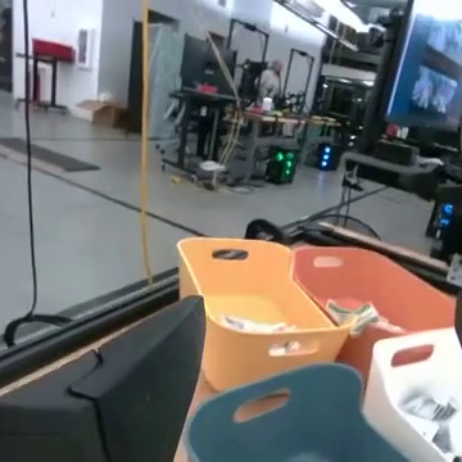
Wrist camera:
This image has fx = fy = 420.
lateral gap to the yellow bin at pixel (236,273)	78 millimetres left
hand move to the white bin at pixel (435,376)	134 millimetres right; 217 millimetres down; 242 millimetres forward
camera range to the teal bin at pixel (316,430)	316 millimetres
Gripper-view vertical move to the teal bin at pixel (316,430)	Down
TCP to the yellow bin at pixel (236,273) along tool axis	378 millimetres
